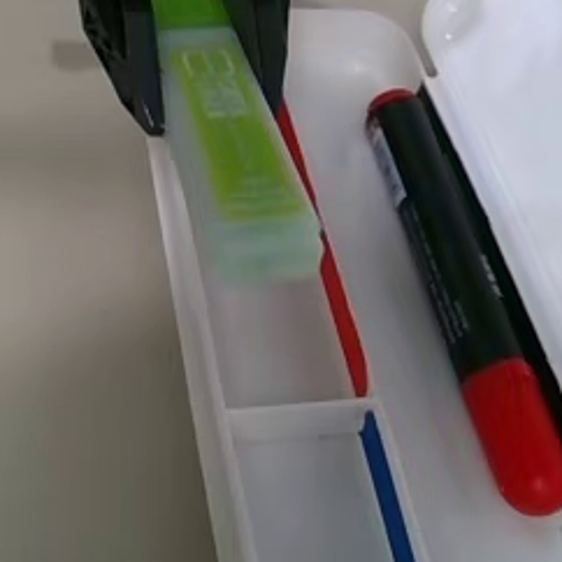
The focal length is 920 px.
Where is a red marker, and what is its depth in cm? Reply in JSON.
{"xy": [467, 298], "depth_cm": 23.8}
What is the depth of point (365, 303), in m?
0.25
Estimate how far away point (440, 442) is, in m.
0.22
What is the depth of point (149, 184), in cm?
26.4
